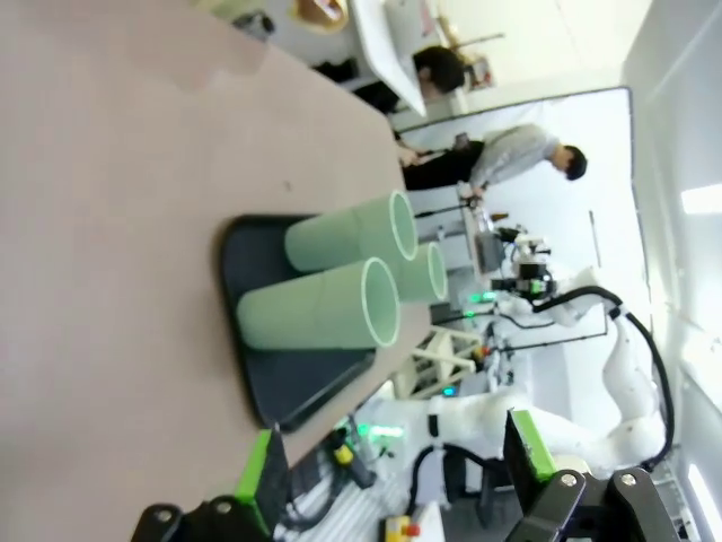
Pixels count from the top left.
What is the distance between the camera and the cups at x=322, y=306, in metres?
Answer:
0.38 meters
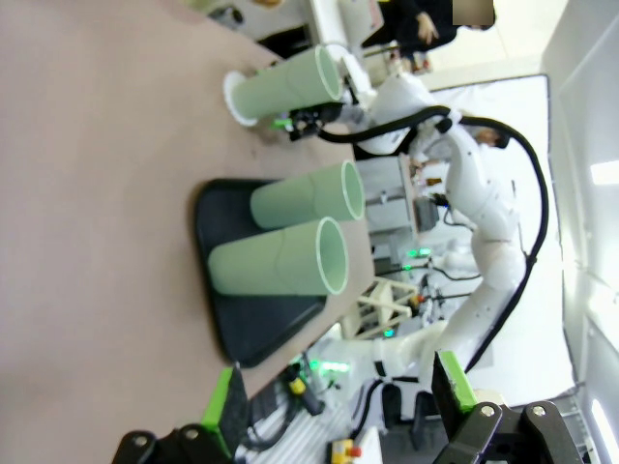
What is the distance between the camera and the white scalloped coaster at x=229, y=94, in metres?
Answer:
0.52 meters
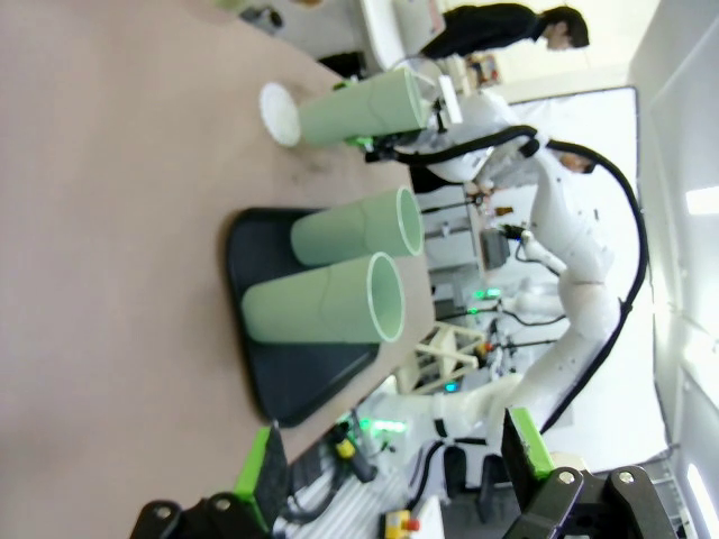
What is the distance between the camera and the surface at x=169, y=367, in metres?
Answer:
0.34 meters
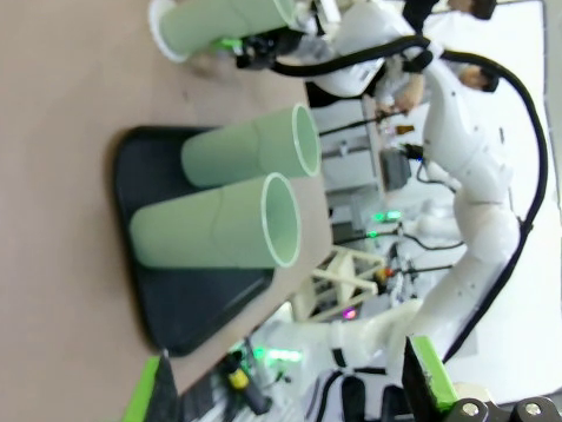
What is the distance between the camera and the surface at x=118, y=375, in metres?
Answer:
0.38 meters
